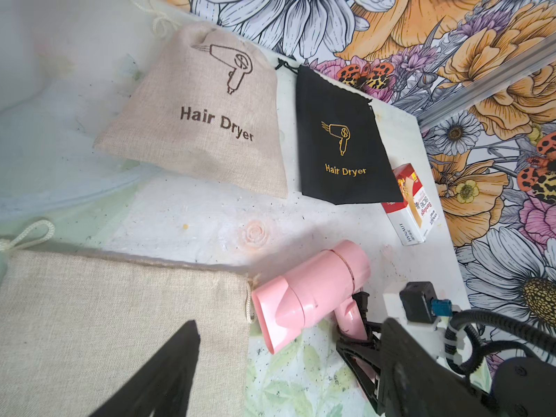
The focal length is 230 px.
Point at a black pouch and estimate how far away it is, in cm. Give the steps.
Pixel: (345, 167)
Endpoints: (346, 90), (352, 203)
Span in the image = √((352 - 346)² + (203 - 90)²) = 113 px
Real span ≈ 23.7 cm
Depth = focal length · real span / span in the image = 230 · 23.7 / 113 = 48.2 cm
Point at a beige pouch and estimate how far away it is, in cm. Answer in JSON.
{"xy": [195, 123], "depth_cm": 23.6}
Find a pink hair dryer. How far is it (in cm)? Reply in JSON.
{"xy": [294, 300], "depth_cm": 25.3}
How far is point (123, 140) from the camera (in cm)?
21.5
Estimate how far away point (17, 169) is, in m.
0.21
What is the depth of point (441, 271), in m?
0.56
